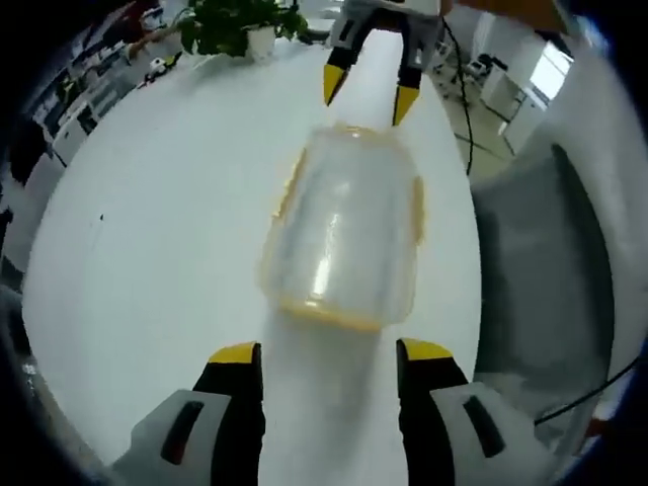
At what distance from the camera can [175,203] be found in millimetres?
230

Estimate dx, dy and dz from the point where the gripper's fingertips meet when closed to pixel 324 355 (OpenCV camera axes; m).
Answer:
(-0.002, 0.055, 0.058)

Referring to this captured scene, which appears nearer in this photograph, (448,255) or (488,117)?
(448,255)

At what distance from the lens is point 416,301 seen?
0.211m

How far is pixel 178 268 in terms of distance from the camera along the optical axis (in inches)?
7.80

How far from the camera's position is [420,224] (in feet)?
0.810

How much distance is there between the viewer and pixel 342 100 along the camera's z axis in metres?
0.343

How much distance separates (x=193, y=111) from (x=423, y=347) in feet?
1.676

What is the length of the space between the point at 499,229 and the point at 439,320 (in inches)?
6.93

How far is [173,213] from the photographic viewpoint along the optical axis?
224mm

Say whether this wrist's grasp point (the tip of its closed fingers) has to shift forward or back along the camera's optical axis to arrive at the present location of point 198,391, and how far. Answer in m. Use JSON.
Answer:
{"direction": "back", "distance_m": 0.070}

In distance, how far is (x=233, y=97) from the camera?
0.334 m

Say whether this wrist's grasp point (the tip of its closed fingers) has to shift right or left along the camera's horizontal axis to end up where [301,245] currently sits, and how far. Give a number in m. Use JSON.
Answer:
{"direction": "left", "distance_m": 0.027}

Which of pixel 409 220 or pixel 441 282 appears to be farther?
pixel 409 220

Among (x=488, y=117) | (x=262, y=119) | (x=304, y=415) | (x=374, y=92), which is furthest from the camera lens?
(x=488, y=117)

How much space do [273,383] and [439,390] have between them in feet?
0.535

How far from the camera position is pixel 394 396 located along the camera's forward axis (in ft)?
0.554

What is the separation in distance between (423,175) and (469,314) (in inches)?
7.90

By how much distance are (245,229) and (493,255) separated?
340 millimetres

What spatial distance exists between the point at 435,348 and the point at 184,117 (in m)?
0.512

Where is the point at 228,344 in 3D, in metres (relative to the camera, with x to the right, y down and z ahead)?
(-0.099, 0.099, 0.176)

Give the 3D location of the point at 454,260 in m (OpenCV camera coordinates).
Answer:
(0.154, 0.021, 0.234)

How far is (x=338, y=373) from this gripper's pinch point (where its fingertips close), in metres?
0.089

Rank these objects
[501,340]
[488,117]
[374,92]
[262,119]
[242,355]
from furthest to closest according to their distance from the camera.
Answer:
[488,117] → [374,92] → [262,119] → [501,340] → [242,355]

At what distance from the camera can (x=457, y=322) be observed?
0.669ft

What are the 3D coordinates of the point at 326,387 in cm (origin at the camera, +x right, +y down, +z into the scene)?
(-0.3, 13.5, 16.9)

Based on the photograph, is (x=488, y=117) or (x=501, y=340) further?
(x=488, y=117)
